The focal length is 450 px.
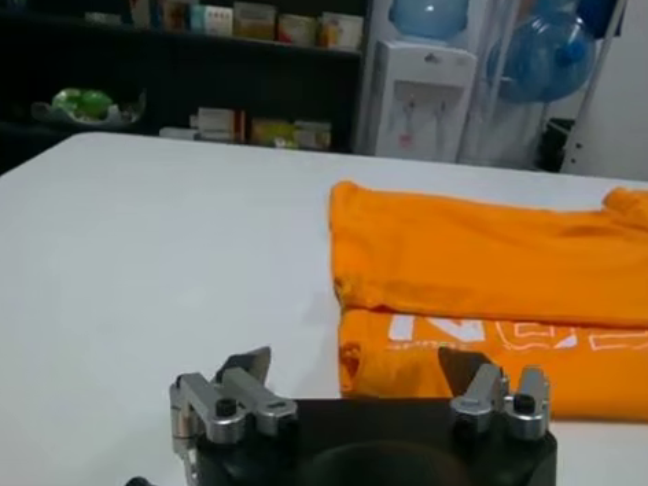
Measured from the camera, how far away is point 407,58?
1427 mm

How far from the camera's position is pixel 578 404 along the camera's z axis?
23.3 cm

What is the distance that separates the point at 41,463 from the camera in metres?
0.185

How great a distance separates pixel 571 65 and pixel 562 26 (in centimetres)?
18.7

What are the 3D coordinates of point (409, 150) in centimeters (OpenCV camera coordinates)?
(30.3, -32.5, 159.3)

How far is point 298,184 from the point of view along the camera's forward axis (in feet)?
1.624

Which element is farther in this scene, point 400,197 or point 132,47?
point 132,47

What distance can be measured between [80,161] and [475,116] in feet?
5.353

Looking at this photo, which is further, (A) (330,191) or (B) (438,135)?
(B) (438,135)

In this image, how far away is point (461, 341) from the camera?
27.7 cm

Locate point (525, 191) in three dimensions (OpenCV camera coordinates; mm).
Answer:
(246, -63, 547)

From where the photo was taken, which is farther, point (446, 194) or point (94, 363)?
point (446, 194)

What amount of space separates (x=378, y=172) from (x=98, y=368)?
0.402 meters

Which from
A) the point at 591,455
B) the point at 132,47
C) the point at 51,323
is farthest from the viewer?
the point at 132,47

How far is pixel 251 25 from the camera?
5.346 feet

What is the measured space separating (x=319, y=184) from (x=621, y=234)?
31.3 cm

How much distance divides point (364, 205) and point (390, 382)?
239 millimetres

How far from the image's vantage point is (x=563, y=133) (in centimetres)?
169.7

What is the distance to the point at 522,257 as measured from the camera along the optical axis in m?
0.384

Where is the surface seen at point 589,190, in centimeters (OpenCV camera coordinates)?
(34.5, -6.8, 57.7)

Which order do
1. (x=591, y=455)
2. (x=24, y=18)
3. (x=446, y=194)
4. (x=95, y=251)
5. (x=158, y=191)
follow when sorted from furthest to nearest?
(x=24, y=18), (x=446, y=194), (x=158, y=191), (x=95, y=251), (x=591, y=455)

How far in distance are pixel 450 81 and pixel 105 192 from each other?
128.9cm

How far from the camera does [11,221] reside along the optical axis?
36.6 centimetres
